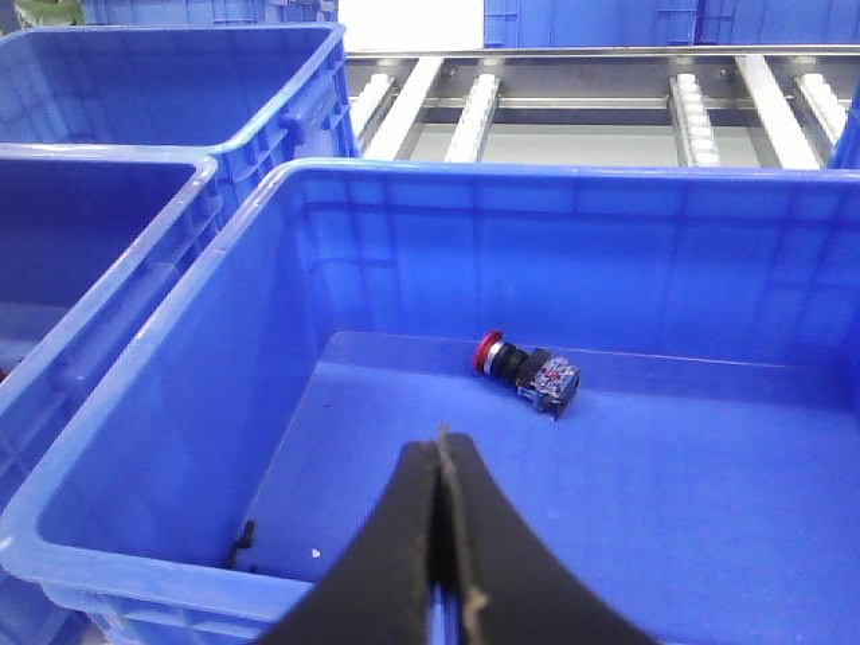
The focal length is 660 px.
Query: Is the blue bin located at (694, 484) located at the right of the gripper, in this picture?
(A) Yes
(B) No
Result: A
Query: depth from camera for the blue bin located at (694, 484)
(A) 1777 mm
(B) 433 mm
(C) 877 mm
(D) 214 mm
Result: B
